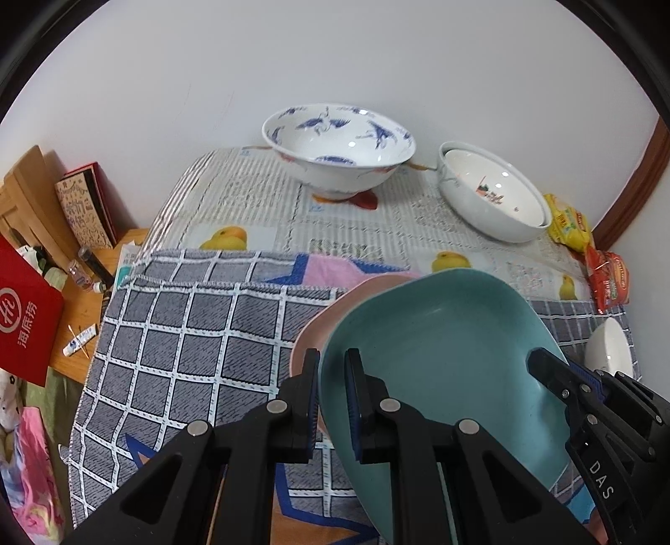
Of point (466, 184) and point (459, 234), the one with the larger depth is point (459, 234).
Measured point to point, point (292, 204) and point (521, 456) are 32.5 cm apart.
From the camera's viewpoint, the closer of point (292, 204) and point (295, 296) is point (295, 296).
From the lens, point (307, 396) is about 8.6 cm away.
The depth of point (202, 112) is 30.0 cm.
